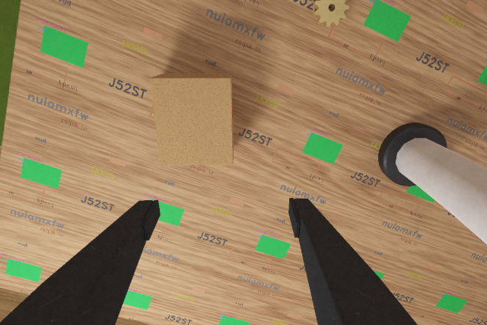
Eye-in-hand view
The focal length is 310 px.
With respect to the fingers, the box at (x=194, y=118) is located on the left.
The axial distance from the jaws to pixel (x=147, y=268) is 25 cm.
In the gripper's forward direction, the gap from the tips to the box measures 20 cm.
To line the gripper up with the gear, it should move 12 cm right and 11 cm up.
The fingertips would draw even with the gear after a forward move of 27 cm.
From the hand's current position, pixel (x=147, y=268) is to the left.
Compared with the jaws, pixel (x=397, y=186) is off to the right.
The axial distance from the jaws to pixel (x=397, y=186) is 27 cm.
